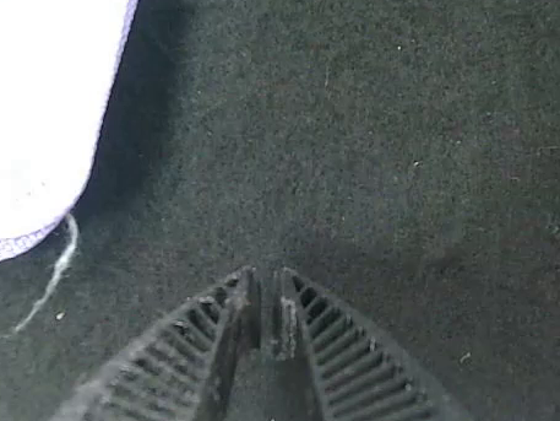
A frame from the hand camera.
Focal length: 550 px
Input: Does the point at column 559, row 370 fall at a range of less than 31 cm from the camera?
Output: Yes
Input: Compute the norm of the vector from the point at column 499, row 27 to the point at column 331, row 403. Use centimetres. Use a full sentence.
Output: The distance from the point at column 499, row 27 to the point at column 331, row 403 is 12.1 cm.
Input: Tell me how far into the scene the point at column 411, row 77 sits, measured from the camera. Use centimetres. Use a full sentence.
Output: The point at column 411, row 77 is at a depth of 15.6 cm.
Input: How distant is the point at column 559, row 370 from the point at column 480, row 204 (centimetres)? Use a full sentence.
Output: The straight-line distance between the point at column 480, row 204 and the point at column 559, row 370 is 4.9 cm.
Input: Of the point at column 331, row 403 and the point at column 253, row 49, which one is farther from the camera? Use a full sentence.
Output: From the camera's viewpoint, the farther of the point at column 253, row 49 and the point at column 331, row 403 is the point at column 253, row 49.
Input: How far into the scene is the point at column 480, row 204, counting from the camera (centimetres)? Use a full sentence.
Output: The camera sees the point at column 480, row 204 at a depth of 15.1 cm.
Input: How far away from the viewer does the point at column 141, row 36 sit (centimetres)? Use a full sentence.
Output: The distance between the camera and the point at column 141, row 36 comes out to 15.8 cm.
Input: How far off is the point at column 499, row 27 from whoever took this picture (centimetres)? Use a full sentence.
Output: The camera is separated from the point at column 499, row 27 by 15.8 cm.
